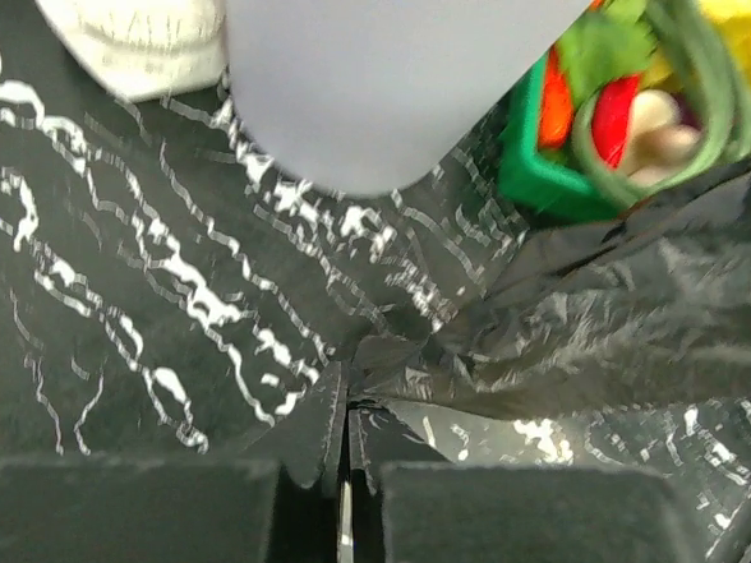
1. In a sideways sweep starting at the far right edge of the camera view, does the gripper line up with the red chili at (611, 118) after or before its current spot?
Before.
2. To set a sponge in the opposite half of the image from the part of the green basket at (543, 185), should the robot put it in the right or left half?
Left.
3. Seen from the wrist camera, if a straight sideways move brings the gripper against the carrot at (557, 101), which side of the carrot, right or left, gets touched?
Left.
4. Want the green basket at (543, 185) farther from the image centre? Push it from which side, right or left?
Left.
